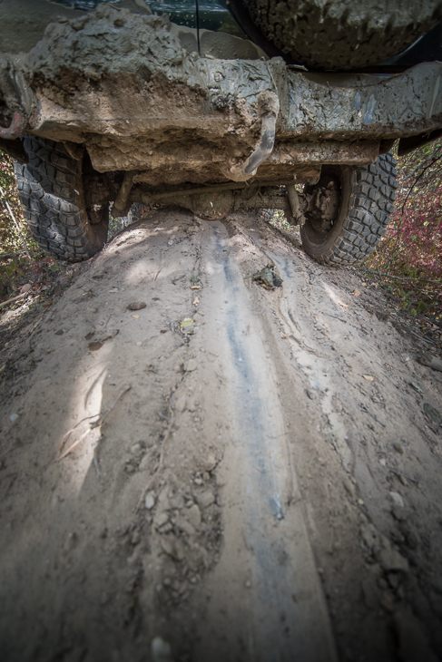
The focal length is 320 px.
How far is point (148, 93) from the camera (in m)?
1.014
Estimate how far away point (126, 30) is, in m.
0.962
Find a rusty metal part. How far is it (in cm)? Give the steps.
Location: (264, 140)
Endpoints: (243, 180), (276, 94)
Size in pixels = sqrt((276 - 243)**2 + (180 - 94)**2) = 92 px
Actual size ~ 31.4 cm
Distance from the camera = focal length * actual size / size in pixels = 320 * 31.4 / 92 = 109.2 cm
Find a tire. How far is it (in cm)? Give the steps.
Location: (58, 202)
Endpoints: (29, 136), (83, 259)
Size in pixels = sqrt((83 - 29)**2 + (259 - 136)**2) = 134 px
Actual size ~ 67.3 cm
Distance from the camera = focal length * actual size / size in pixels = 320 * 67.3 / 134 = 160.7 cm
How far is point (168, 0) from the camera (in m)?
1.056
